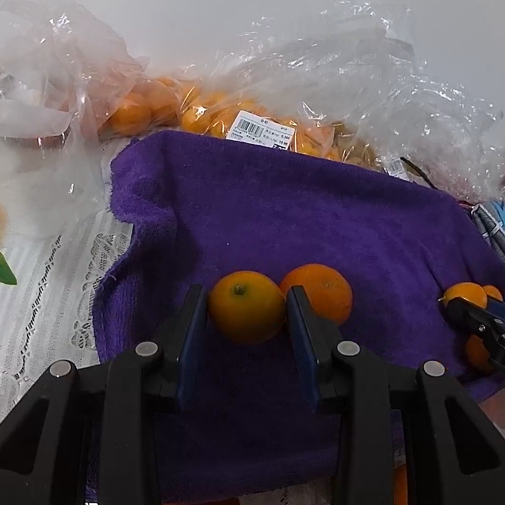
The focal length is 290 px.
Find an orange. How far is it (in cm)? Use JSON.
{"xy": [246, 304], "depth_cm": 11.3}
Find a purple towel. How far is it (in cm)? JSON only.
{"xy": [212, 208], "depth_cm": 20.0}
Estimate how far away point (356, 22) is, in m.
0.282
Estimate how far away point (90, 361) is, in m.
0.111
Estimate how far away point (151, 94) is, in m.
0.261
